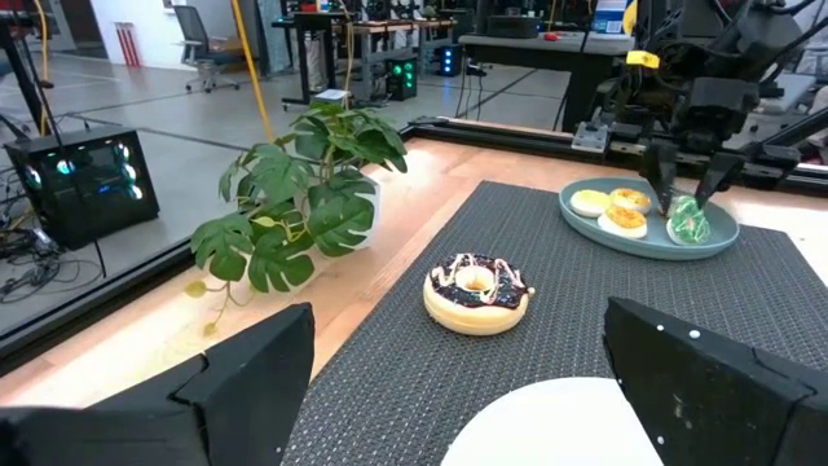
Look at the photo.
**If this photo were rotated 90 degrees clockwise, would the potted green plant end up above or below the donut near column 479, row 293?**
above

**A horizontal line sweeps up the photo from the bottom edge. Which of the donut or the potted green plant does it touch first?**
the donut

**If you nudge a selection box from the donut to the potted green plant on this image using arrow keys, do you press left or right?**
left

